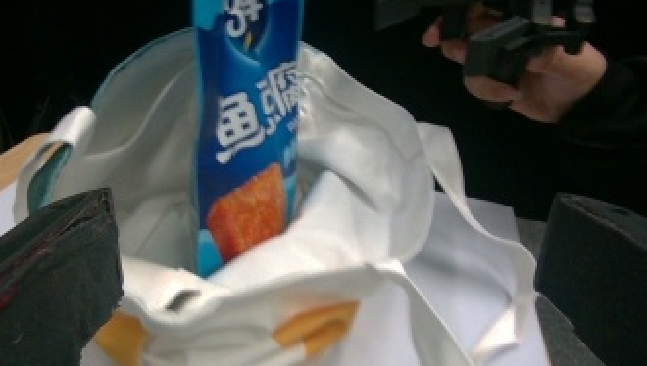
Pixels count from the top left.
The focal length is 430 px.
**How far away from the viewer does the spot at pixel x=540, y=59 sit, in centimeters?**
31.0 centimeters.

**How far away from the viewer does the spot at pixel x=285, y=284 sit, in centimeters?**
21.1 centimeters.

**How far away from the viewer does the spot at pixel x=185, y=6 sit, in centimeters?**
126.5 centimeters.

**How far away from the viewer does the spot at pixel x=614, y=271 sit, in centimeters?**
7.4 centimeters.

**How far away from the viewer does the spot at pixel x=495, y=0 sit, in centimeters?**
30.9 centimeters.

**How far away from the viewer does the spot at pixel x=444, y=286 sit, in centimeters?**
36.4 centimeters.

